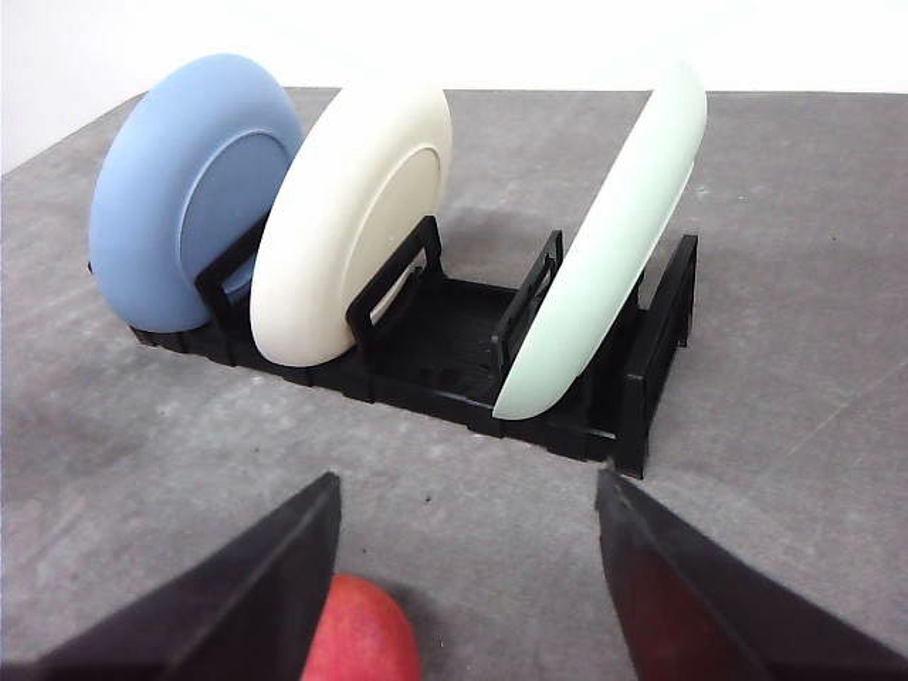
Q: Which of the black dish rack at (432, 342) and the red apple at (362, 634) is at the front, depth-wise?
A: the red apple
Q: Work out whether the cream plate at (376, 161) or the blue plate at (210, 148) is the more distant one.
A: the blue plate
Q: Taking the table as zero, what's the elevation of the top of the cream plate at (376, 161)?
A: 18.3 cm
